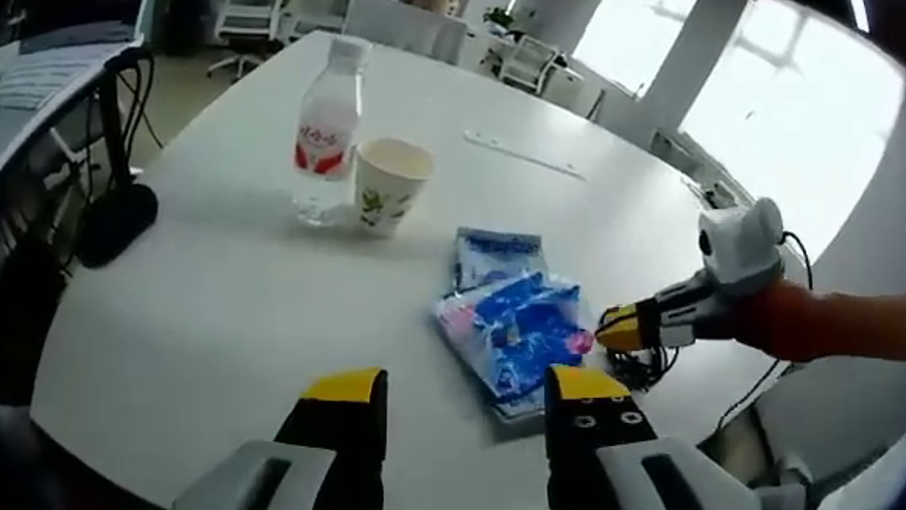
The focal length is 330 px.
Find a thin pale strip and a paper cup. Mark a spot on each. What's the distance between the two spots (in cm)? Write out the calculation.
Thin pale strip: pixel (523, 155), depth ≈ 64.2 cm
Paper cup: pixel (390, 184), depth ≈ 27.7 cm
Offset in the image plane ≈ 20.7 cm
Depth offset = 64.2 - 27.7 = 36.5 cm
Distance = √(offset in the image plane² + depth offset²) = √(20.7² + 36.5²) = 42.0 cm
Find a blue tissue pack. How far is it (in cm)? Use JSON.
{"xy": [523, 331], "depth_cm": 27.0}
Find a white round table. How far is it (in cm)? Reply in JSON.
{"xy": [223, 308], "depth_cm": 19.6}
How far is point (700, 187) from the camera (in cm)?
156.2
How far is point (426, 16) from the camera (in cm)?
103.1
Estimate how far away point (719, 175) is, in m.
2.13
